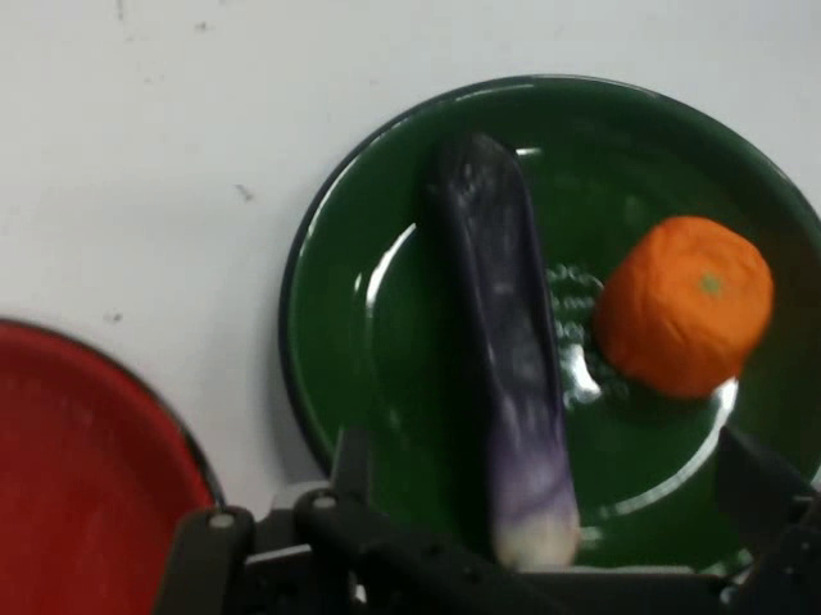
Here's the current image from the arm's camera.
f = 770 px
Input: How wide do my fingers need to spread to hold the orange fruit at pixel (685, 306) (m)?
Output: 0.055 meters
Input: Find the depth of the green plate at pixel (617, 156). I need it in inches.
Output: 13.5 inches
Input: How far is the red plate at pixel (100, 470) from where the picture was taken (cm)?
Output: 29.7 centimeters
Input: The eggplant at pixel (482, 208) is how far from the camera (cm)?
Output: 30.7 centimeters
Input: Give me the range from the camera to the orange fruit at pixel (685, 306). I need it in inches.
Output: 10.7 inches
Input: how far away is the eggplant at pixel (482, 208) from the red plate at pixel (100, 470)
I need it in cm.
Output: 17.8 centimeters
